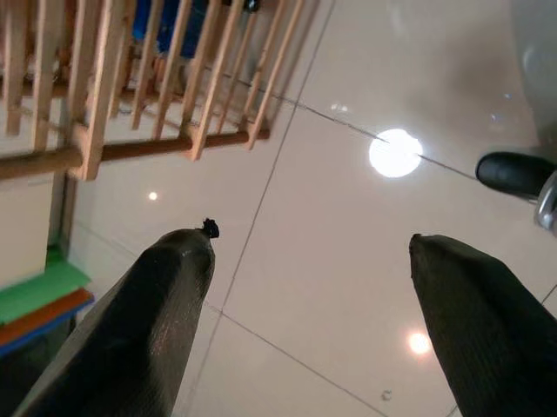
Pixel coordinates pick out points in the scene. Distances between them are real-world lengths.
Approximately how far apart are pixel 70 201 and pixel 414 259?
48.67 inches

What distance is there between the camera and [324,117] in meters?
0.716

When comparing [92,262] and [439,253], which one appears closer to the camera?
[439,253]

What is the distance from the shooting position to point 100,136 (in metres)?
0.344

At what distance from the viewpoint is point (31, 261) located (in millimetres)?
1003

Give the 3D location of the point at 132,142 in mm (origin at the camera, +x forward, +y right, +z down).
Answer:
(409, -172, -79)

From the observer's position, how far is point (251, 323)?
0.933 metres

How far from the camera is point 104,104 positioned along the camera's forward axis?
13.28 inches

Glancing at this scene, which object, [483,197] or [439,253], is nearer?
[439,253]

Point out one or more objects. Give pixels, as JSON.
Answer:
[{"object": "wooden rack", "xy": [131, 95]}]

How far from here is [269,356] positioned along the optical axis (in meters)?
0.939

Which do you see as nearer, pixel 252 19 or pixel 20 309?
pixel 252 19

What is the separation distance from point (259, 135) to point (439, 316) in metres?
0.710

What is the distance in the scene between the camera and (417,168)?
0.679 meters

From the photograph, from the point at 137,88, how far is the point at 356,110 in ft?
1.337

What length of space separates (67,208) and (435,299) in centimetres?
127.0

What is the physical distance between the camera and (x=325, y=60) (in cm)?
68.4

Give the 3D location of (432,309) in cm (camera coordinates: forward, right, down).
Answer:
(9.0, 3.9, 2.6)
